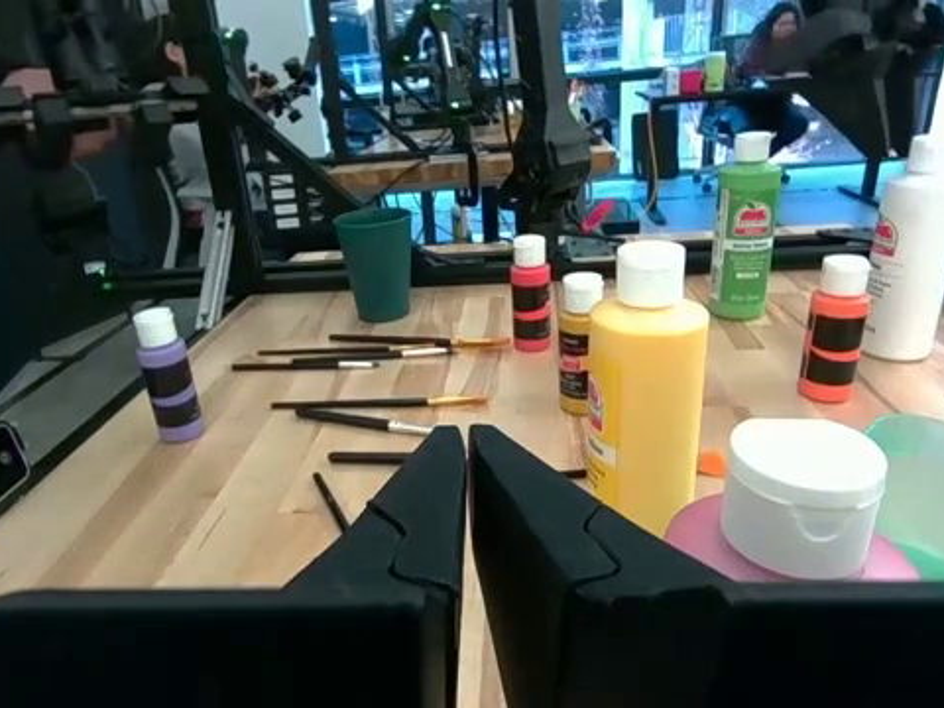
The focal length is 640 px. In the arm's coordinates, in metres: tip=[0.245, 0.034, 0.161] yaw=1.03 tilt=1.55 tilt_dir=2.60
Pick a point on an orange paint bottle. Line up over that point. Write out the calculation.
Orange paint bottle: pixel (840, 297)
Where the gripper would land: below the image
Offset right in the image ≈ 0.259 m
Offset up in the image ≈ 0.309 m
Image right, in the arm's axes = (cos(yaw), sin(yaw)) = (cos(1.03), sin(1.03)) = (0.515, 0.857)
Image up, in the arm's axes = (-sin(yaw), cos(yaw)) = (-0.857, 0.515)
Move = offset right × image right + offset up × image up = 0.259 × (0.515, 0.857) + 0.309 × (-0.857, 0.515) = (-0.131, 0.381) m
Target = tip + move = (0.245, 0.034) + (-0.131, 0.381) = (0.114, 0.415) m
Distance to move = √((-0.131)² + 0.381²) = 0.403 m
Lined up before moving (within 0.02 m)? 0.403 ≥ 0.02, so no
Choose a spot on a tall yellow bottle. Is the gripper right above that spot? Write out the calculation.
Tall yellow bottle: pixel (648, 325)
Where the gripper would land: below the image
Offset right in the image ≈ 0.078 m
Offset up in the image ≈ 0.150 m
Image right, in the arm's axes = (cos(yaw), sin(yaw)) = (cos(1.03), sin(1.03)) = (0.515, 0.857)
Image up, in the arm's axes = (-sin(yaw), cos(yaw)) = (-0.857, 0.515)
Move = offset right × image right + offset up × image up = 0.078 × (0.515, 0.857) + 0.150 × (-0.857, 0.515) = (-0.088, 0.144) m
Target = tip + move = (0.245, 0.034) + (-0.088, 0.144) = (0.157, 0.178) m
Distance to move = √((-0.088)² + 0.144²) = 0.169 m
Lined up (within 0.02 m)? 0.169 ≥ 0.02, so no
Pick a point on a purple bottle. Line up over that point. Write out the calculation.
Purple bottle: pixel (164, 351)
Where the gripper would land: below the image
Offset right in the image ≈ -0.204 m
Offset up in the image ≈ 0.330 m
Image right, in the arm's axes = (cos(yaw), sin(yaw)) = (cos(1.03), sin(1.03)) = (0.515, 0.857)
Image up, in the arm's axes = (-sin(yaw), cos(yaw)) = (-0.857, 0.515)
Move = offset right × image right + offset up × image up = -0.204 × (0.515, 0.857) + 0.330 × (-0.857, 0.515) = (-0.388, -0.005) m
Target = tip + move = (0.245, 0.034) + (-0.388, -0.005) = (-0.143, 0.029) m
Distance to move = √((-0.388)² + (-0.005)²) = 0.388 m
Lined up before moving (within 0.02 m)? 0.388 ≥ 0.02, so no
